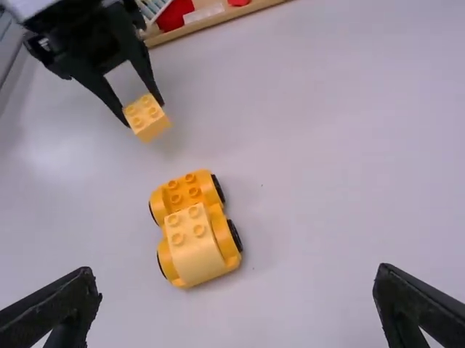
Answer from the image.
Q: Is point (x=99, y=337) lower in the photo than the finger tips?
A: Yes.
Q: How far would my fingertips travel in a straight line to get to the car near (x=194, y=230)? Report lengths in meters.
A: About 0.11 meters.
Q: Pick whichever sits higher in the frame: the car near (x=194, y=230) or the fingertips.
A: The car near (x=194, y=230).
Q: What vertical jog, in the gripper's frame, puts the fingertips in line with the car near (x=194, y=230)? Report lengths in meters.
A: 0.05 meters down.
